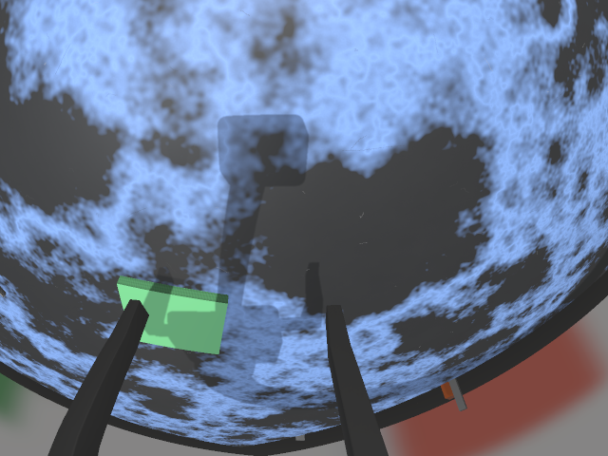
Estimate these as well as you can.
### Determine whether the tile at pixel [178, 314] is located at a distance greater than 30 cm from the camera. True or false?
False.

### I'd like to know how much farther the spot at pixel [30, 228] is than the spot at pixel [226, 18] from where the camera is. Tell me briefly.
By about 4.1 cm.

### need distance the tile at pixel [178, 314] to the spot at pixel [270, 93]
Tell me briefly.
About 14.8 cm apart.

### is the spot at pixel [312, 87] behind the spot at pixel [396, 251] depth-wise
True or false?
False.

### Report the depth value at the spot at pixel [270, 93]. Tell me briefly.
I'd estimate 10.5 cm.

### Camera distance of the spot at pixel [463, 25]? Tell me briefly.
9.0 cm, roughly.

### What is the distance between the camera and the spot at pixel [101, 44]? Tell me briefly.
Somewhere near 7.9 cm.

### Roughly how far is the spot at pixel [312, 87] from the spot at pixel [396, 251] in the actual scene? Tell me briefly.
Straight line: 10.7 cm.

